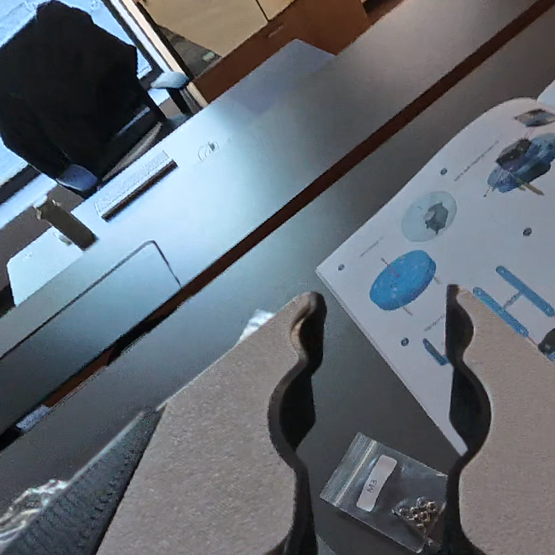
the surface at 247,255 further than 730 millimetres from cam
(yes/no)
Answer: No
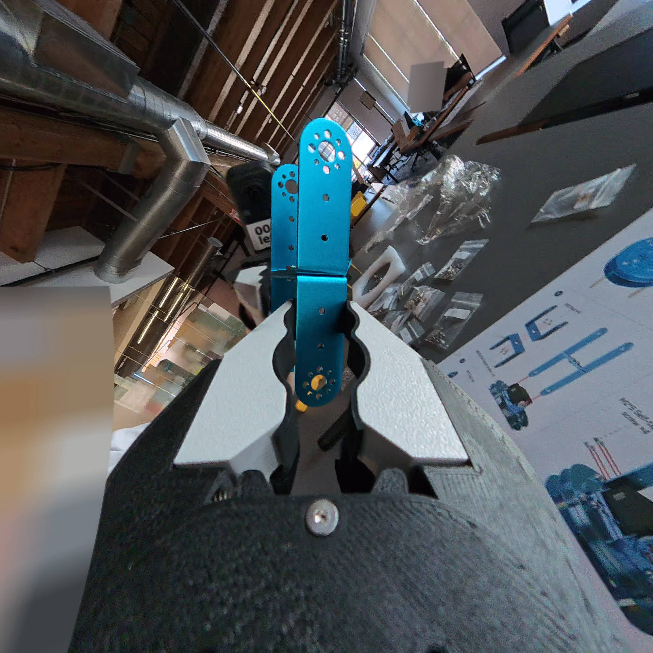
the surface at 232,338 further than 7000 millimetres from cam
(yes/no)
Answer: No
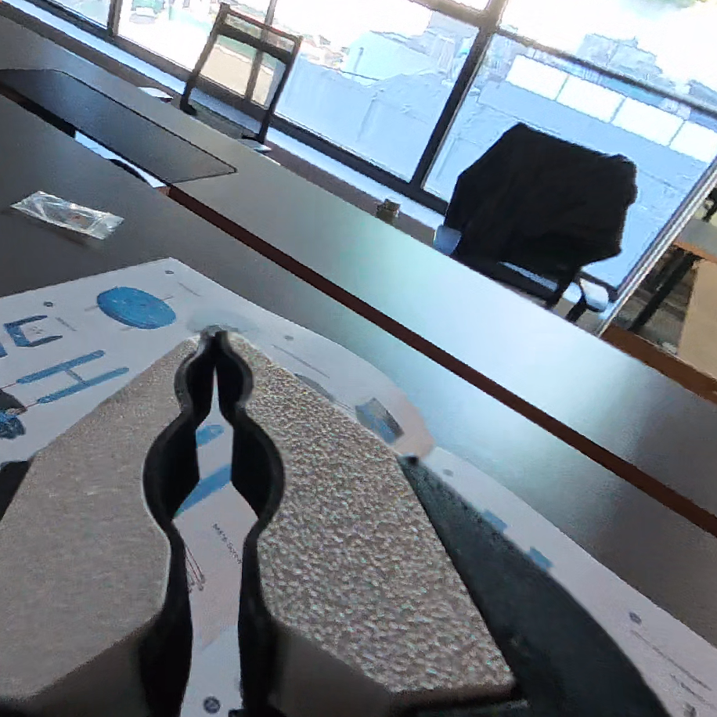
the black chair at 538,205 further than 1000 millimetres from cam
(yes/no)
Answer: Yes
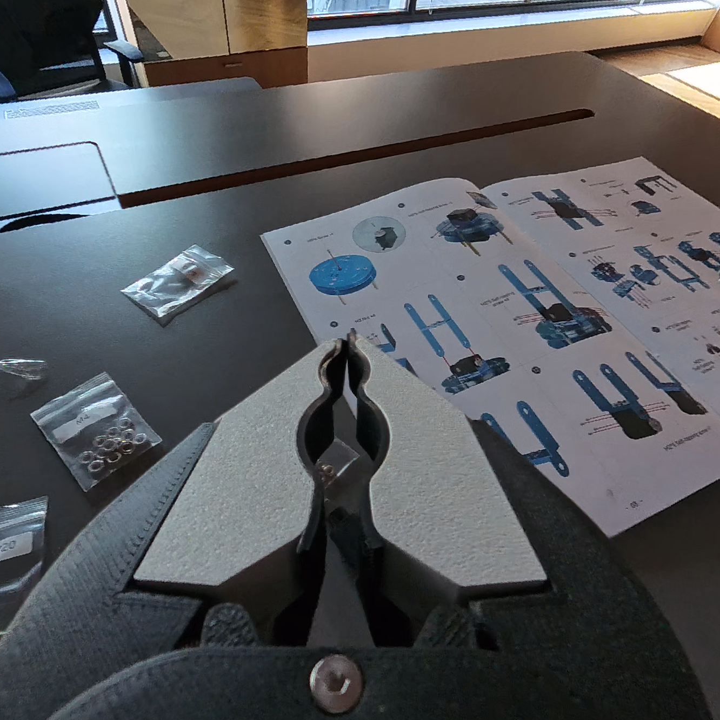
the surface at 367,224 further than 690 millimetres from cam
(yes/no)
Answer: No
